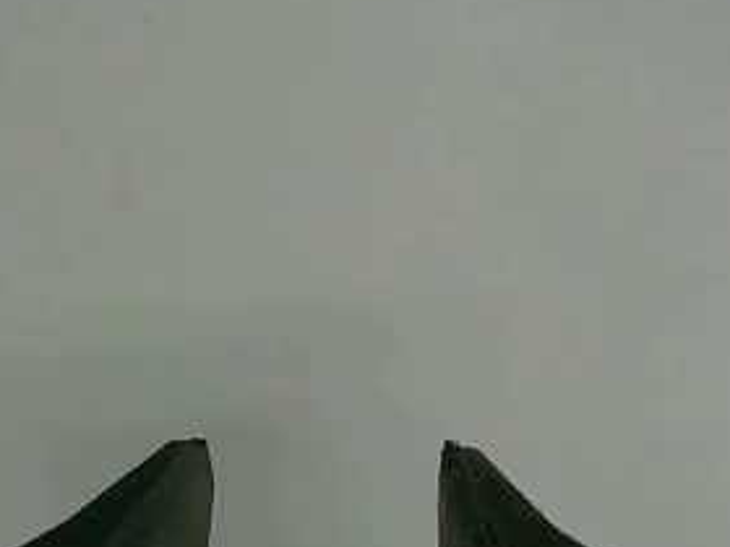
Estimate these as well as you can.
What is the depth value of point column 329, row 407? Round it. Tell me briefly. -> Point column 329, row 407 lies at roughly 32 centimeters from the camera.
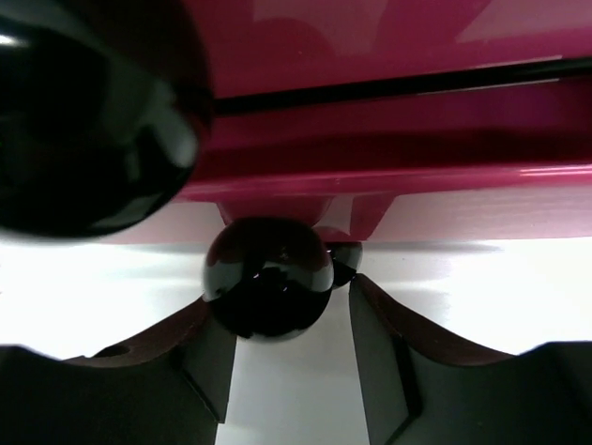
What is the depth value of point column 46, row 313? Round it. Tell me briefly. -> Point column 46, row 313 lies at roughly 22 centimeters from the camera.
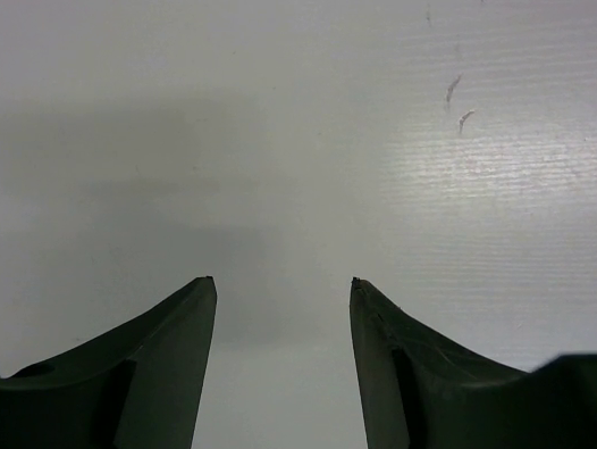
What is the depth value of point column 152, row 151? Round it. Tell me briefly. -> Point column 152, row 151 lies at roughly 25 centimeters from the camera.
